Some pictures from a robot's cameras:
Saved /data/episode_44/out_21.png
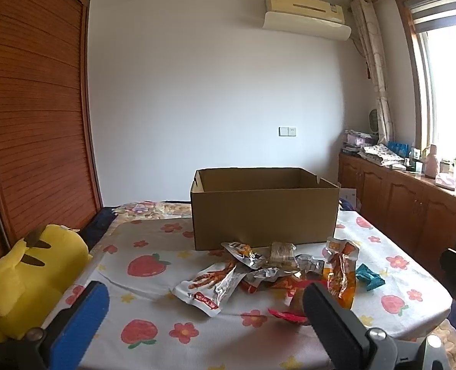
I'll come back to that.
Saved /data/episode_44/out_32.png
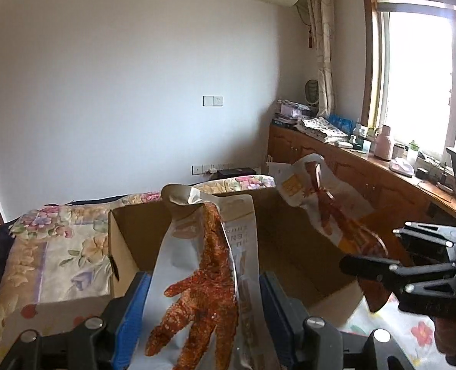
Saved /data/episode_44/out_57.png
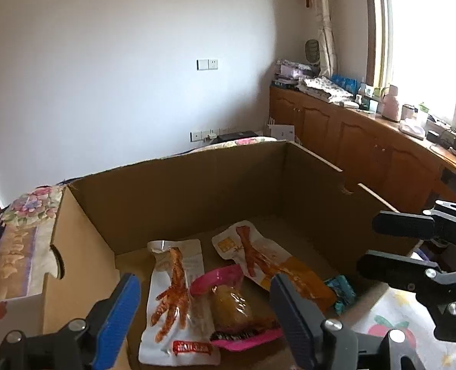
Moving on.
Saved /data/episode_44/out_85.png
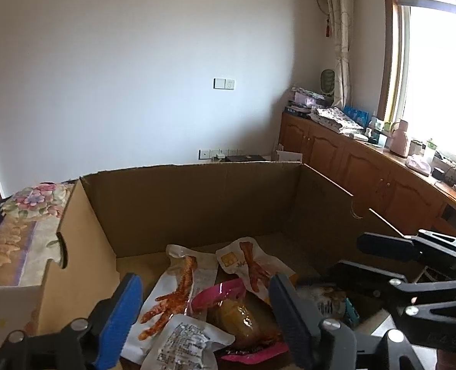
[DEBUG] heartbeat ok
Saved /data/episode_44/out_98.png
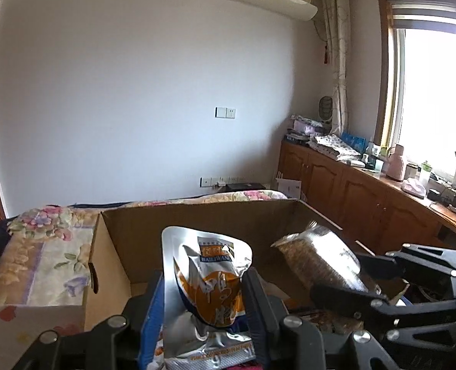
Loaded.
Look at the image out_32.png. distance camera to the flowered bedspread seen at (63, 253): 67.5 cm.
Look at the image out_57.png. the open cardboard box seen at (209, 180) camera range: 30.6 cm.
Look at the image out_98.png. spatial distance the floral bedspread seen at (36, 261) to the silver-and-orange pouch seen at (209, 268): 78.9 cm.
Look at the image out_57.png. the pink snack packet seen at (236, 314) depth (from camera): 19.9 cm.
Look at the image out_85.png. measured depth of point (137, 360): 15.1 cm.
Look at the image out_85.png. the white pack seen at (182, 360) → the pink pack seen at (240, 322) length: 6.6 cm.
